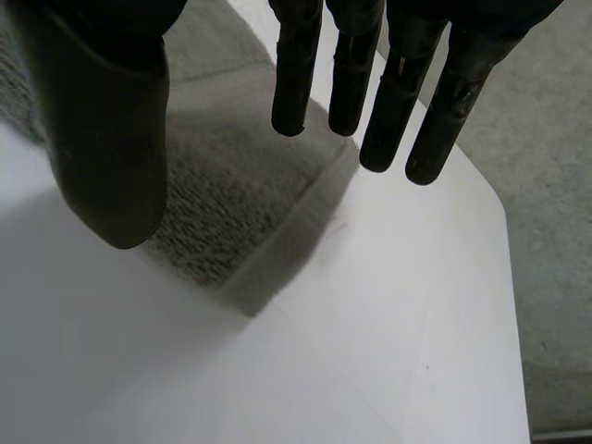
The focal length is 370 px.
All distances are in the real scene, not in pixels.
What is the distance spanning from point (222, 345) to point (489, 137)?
59.5cm

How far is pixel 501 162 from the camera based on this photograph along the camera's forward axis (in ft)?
1.97

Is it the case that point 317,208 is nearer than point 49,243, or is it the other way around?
point 49,243

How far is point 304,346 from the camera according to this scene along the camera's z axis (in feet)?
0.57

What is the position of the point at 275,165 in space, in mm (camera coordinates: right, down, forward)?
(-11, -34, 231)

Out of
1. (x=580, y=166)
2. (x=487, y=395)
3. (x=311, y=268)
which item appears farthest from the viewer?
(x=580, y=166)

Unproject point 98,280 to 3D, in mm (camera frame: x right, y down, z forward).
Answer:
(-69, 22, 129)

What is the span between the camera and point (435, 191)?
0.40m

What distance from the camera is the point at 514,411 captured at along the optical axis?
0.28 meters

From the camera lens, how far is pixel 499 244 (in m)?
0.47

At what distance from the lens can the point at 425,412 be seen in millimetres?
205

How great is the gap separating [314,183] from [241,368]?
0.14 meters

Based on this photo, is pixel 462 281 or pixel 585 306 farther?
pixel 585 306

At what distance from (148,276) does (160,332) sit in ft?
0.07

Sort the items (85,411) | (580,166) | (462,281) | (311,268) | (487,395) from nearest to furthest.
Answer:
(85,411) → (311,268) → (487,395) → (462,281) → (580,166)

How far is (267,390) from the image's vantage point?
14.9cm

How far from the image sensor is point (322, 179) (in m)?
0.26

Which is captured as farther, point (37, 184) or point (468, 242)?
point (468, 242)

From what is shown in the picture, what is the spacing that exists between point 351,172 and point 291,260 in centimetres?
11.8

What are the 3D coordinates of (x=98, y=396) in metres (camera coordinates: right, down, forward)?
(-0.060, 0.055, 0.111)

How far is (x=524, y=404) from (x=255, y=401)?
10.48 inches

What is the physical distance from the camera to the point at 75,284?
123mm
